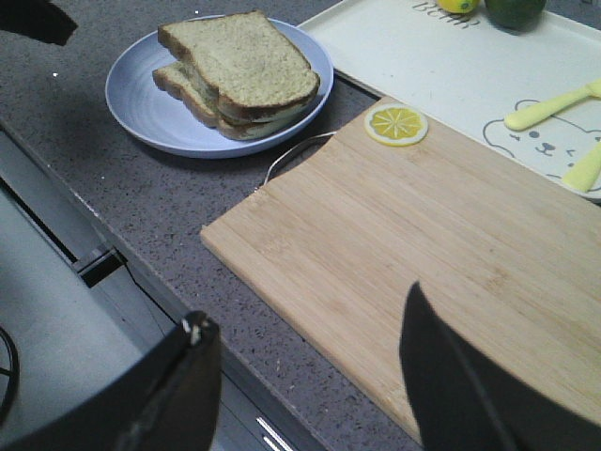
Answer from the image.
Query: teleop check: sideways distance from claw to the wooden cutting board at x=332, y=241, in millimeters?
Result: right by 22 mm
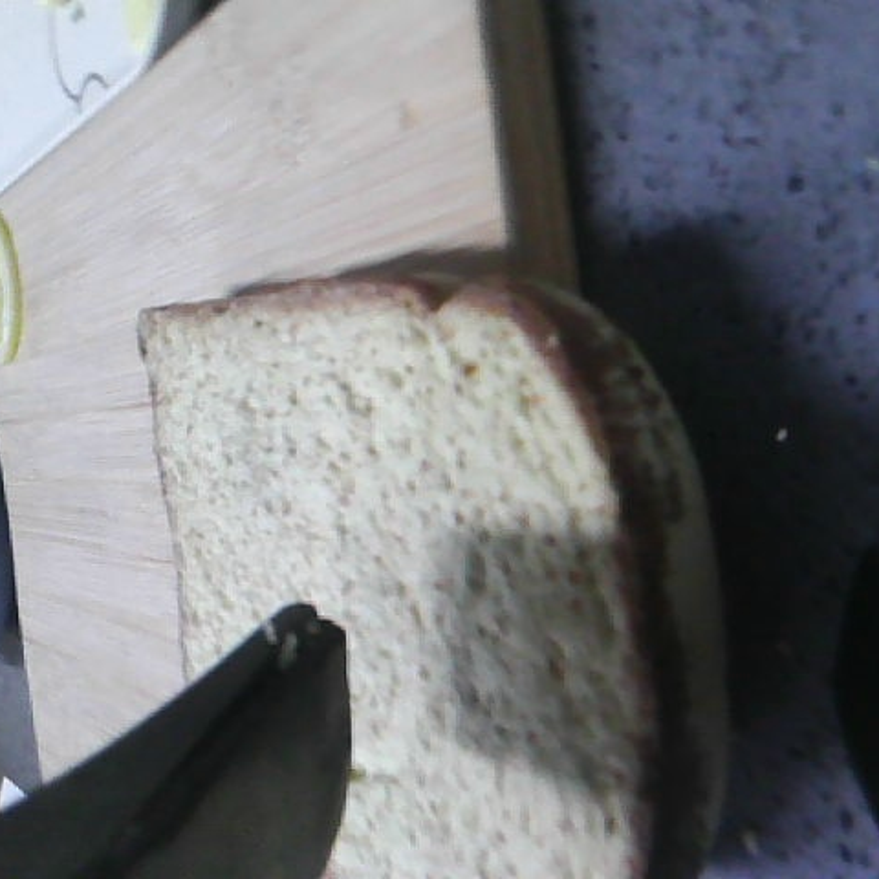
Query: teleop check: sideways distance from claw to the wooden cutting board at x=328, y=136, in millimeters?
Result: left by 52 mm
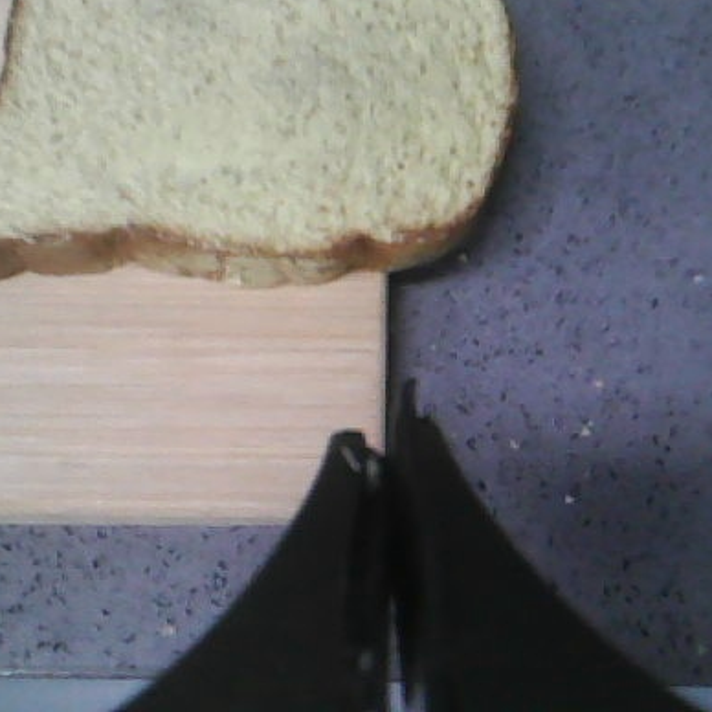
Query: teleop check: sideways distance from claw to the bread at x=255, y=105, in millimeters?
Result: left by 35 mm
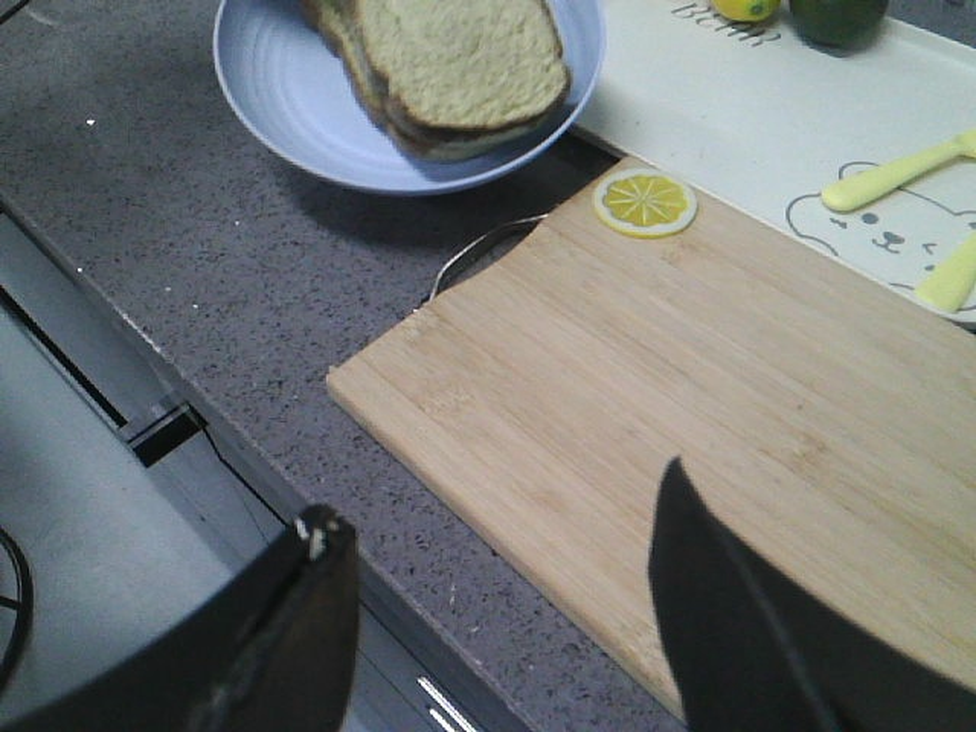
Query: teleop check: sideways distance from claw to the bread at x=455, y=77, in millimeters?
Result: left by 21 mm
